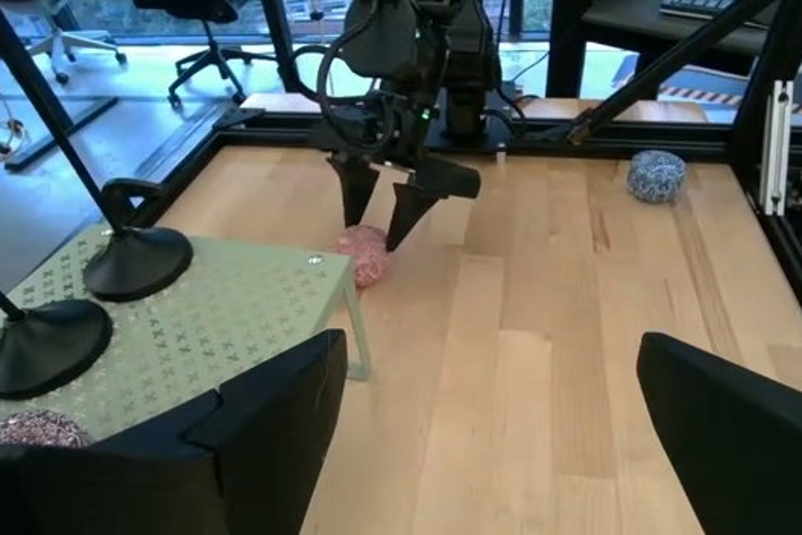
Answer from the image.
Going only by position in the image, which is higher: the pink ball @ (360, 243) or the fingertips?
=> the pink ball @ (360, 243)
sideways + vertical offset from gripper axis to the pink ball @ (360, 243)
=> left by 3.8 in, then down by 3.7 in
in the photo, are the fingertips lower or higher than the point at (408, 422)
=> higher
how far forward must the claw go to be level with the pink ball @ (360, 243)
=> approx. 15.1 in
